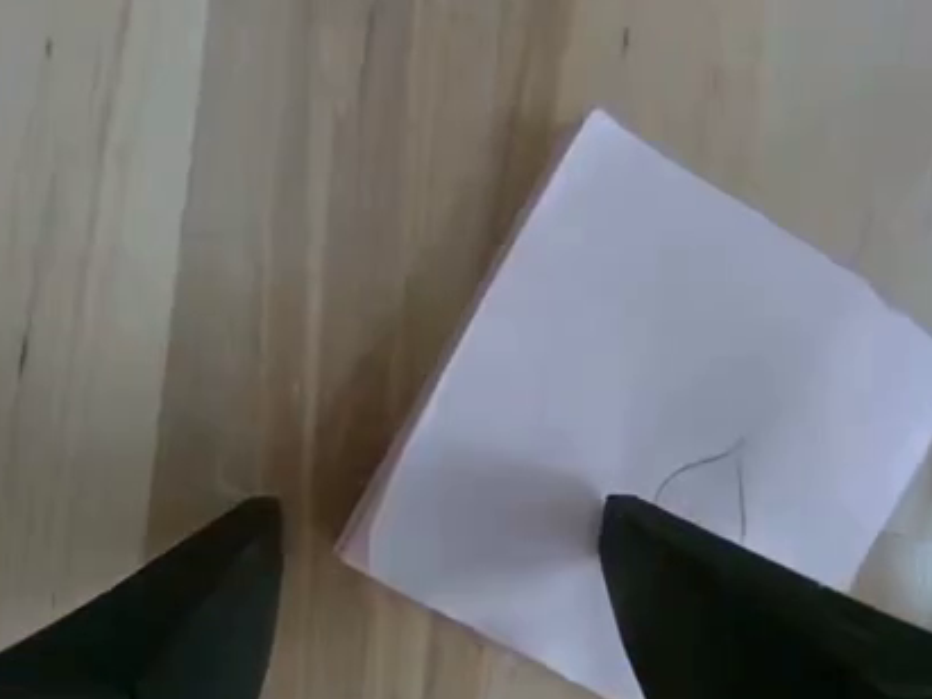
how far do the fingers have to go forward to get to the pink notepad
(in cm) -> 1.8
How far to the left or right of where the gripper is pointing is the pink notepad? (in cm) -> right 3.9
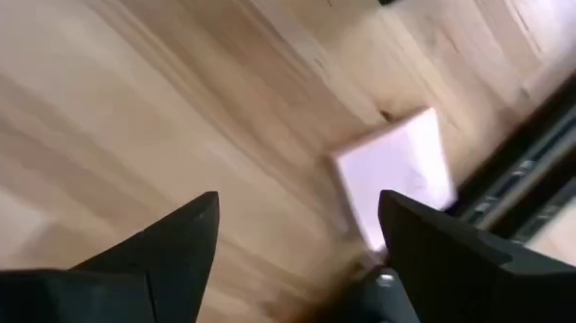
how far do the fingers have to go forward to get to the pink notepad
(in cm) -> 10.5
How far to the left or right of where the gripper is pointing is the pink notepad? (in cm) -> right 7.3
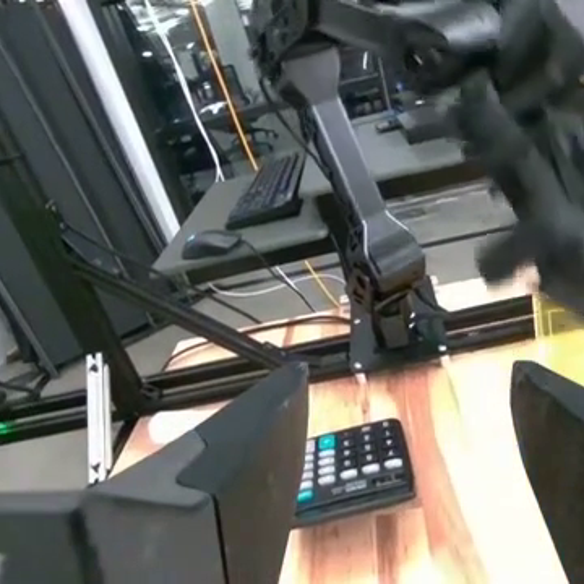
how far do the fingers have to go forward to get to the calculator
(in cm) -> 29.7
How far to the left or right of where the gripper is pointing is the calculator? (in cm) -> left 1.8
